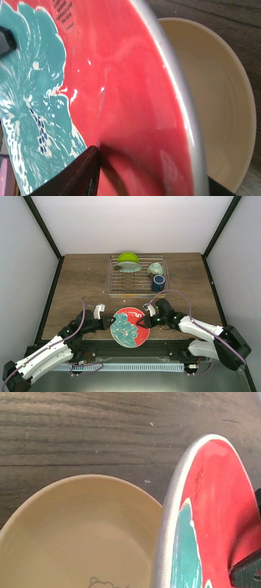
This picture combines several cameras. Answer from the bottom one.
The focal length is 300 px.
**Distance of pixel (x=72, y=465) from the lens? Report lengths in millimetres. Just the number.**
261

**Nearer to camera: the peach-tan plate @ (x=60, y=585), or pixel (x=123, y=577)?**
peach-tan plate @ (x=60, y=585)

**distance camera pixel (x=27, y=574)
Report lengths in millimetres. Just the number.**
204

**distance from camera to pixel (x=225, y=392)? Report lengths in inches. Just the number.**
21.8

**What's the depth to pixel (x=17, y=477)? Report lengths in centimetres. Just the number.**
22.4

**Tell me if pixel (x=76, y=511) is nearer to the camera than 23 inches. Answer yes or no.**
Yes.

